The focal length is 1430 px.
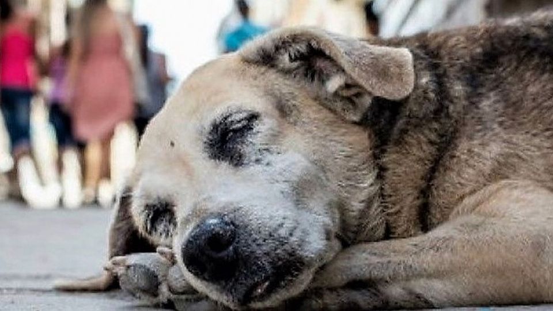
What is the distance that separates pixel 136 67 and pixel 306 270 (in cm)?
1031

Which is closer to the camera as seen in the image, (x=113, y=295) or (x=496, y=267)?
(x=496, y=267)

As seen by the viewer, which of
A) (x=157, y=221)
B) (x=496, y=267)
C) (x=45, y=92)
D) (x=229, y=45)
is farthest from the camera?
(x=45, y=92)

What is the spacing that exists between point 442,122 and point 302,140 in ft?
1.64

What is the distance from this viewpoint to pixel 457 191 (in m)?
4.84

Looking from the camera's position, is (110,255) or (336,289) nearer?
(336,289)

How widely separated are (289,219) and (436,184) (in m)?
0.64

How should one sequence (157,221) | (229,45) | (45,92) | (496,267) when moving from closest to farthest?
(496,267)
(157,221)
(229,45)
(45,92)

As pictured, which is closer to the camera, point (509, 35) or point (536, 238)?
point (536, 238)

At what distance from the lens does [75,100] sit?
14969 mm

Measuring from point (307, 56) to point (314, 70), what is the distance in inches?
2.5

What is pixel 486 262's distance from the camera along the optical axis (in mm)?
4398

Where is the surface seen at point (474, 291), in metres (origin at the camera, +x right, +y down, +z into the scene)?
(0.61, 0.42, 4.41)

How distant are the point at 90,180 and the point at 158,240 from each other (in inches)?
381

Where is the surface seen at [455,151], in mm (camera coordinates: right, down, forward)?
(616, -15, 4914)

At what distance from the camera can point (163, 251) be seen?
16.1ft

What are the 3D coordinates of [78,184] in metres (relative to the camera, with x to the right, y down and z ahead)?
(-2.12, 0.31, 15.23)

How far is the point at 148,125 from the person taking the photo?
5.25m

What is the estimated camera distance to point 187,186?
4.85 m

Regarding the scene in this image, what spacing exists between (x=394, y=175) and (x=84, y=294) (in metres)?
1.36

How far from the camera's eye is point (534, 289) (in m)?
4.41

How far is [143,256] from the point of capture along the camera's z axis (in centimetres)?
484

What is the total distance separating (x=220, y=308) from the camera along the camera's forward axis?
454cm
